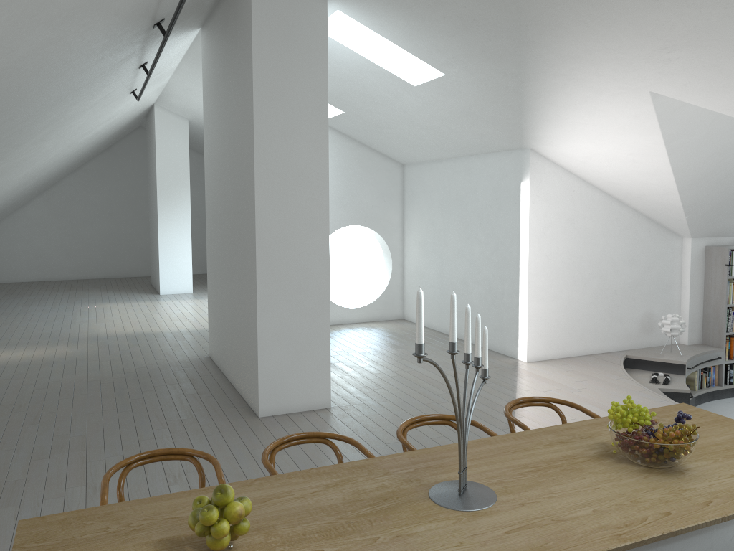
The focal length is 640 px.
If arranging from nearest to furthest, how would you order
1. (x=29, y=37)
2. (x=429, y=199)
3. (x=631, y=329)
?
1. (x=29, y=37)
2. (x=631, y=329)
3. (x=429, y=199)

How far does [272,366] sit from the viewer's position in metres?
5.84

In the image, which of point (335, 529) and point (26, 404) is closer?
point (335, 529)

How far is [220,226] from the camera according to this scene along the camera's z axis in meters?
7.22

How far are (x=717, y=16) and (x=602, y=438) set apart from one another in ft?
9.24

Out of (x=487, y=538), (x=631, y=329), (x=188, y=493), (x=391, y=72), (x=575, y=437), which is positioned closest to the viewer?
(x=487, y=538)

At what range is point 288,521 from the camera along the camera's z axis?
2.28m

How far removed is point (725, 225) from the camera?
27.8 ft

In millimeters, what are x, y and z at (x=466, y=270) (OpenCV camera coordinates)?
(1415, 194, 8989)

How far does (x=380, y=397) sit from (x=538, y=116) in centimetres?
332

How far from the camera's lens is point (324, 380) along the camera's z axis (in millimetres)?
6056

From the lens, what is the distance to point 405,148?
9.66 meters

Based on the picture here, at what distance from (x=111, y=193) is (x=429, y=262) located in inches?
428

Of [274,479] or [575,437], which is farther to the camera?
[575,437]

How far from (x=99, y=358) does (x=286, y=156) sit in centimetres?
422

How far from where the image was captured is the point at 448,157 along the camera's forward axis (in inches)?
365

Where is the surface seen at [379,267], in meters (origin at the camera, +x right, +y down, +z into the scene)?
(0.50, 0.43, 25.34)

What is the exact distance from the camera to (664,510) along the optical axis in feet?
7.71

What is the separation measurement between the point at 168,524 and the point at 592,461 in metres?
1.79

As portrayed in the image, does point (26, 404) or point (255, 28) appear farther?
point (26, 404)

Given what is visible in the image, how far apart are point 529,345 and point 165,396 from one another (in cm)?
429

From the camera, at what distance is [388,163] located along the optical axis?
10.6 metres

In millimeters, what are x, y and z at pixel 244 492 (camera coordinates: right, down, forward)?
(-484, 933, 2514)
